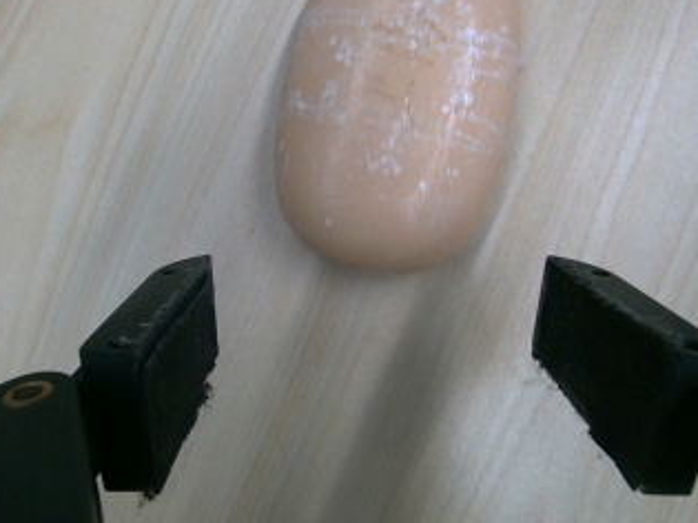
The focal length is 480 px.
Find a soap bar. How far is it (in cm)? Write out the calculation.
Location: (397, 98)
Edge pixels: (280, 120), (505, 134)
Span in the image = √((505 - 280)² + (134 - 120)²) = 225 px
True span ≈ 5.5 cm
Distance = focal length × true span / span in the image = 480 × 5.5 / 225 = 11.7 cm
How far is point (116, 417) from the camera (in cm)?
6.6
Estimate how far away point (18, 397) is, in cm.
6.4
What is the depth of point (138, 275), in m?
0.141
